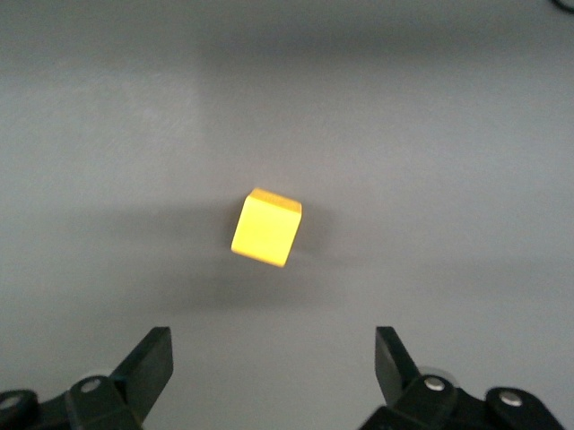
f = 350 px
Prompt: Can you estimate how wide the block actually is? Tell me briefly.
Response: 49 mm or so.

